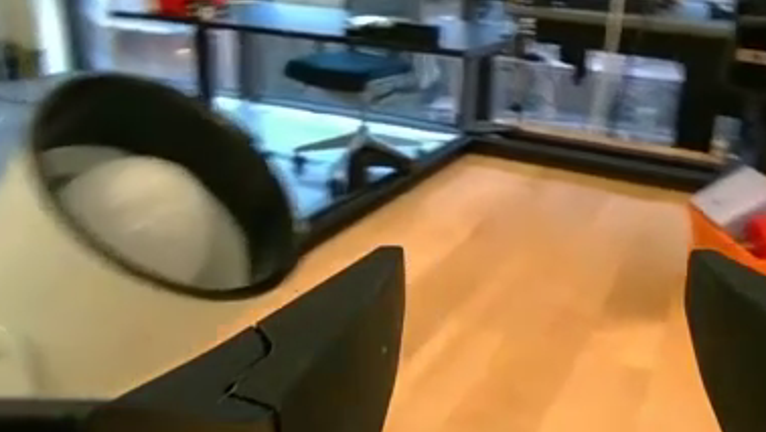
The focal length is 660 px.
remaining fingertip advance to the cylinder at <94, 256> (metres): 0.088
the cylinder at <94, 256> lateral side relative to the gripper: left
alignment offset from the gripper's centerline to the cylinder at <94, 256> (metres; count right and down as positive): (-0.134, 0.044)
